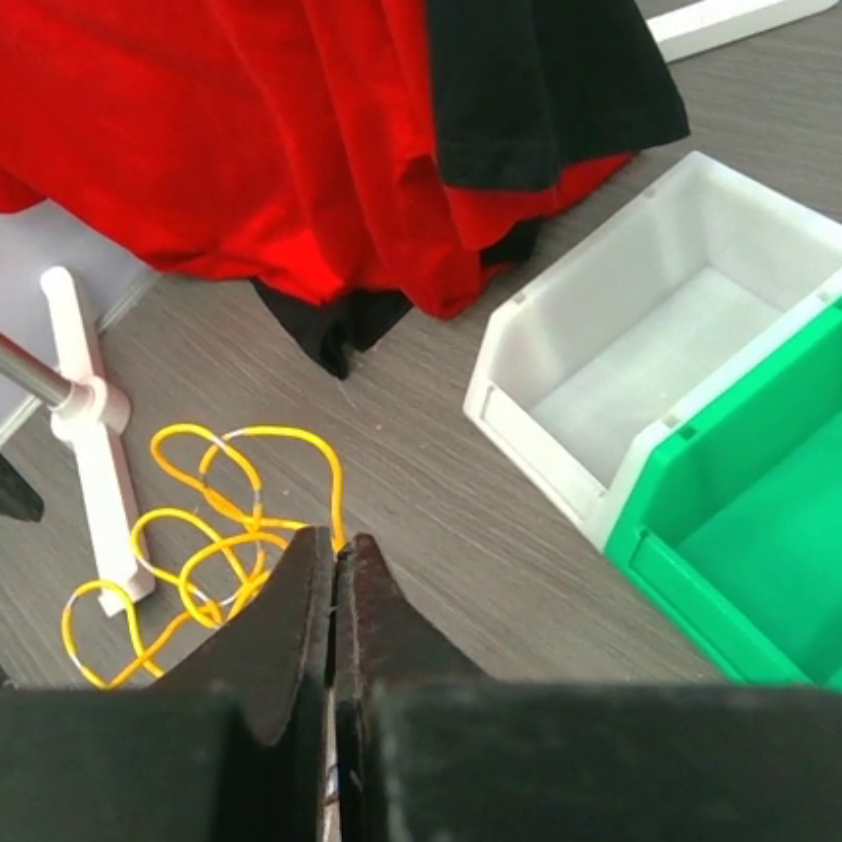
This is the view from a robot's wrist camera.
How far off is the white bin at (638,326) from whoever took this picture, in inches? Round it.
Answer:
20 in
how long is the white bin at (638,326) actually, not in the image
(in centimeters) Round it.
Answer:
18 cm
